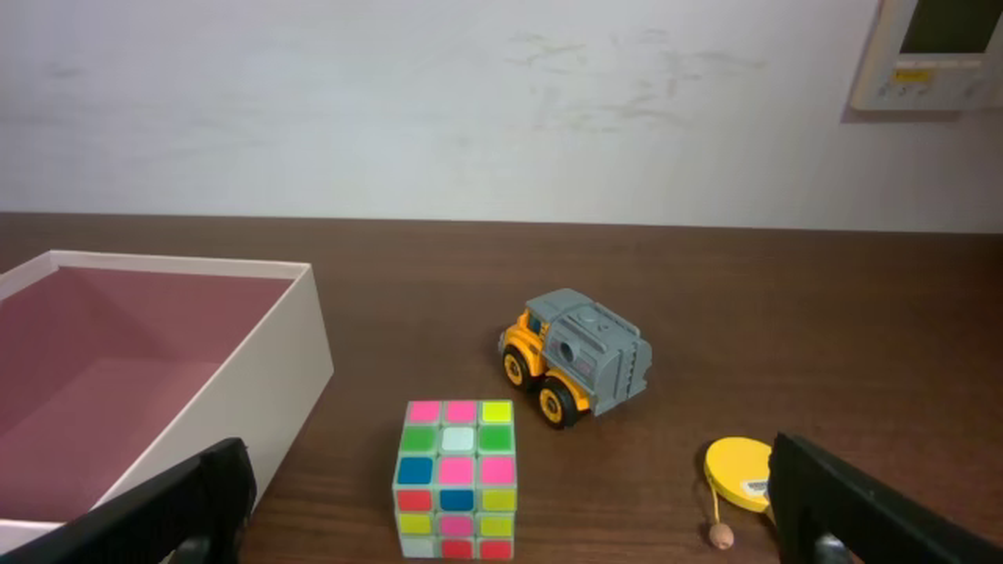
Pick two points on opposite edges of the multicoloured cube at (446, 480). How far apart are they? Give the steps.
Physical span ≈ 5.5 cm
Edge pixels: (394, 480), (516, 480)
Apparent span = 516 − 394 = 122 px
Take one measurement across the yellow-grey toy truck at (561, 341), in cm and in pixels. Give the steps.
Physical span ≈ 8.4 cm
Edge pixels: (527, 305), (618, 402)
Apparent span = √((618 − 527)² + (402 − 305)²) = 133 px
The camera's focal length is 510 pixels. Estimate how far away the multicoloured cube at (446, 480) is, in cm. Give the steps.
Distance = focal length × physical span / apparent span = 510 × 5.5 / 122 = 23.0 cm
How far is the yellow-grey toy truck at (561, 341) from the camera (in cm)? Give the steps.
Distance = focal length × physical span / apparent span = 510 × 8.4 / 133 = 32.2 cm
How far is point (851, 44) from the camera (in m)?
0.52
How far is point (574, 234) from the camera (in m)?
0.60
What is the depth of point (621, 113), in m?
0.56
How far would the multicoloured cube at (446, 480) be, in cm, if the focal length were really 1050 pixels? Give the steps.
Distance = focal length × physical span / apparent span = 1050 × 5.5 / 122 = 47.3 cm
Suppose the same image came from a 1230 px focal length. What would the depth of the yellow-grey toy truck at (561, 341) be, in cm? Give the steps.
Distance = focal length × physical span / apparent span = 1230 × 8.4 / 133 = 77.7 cm
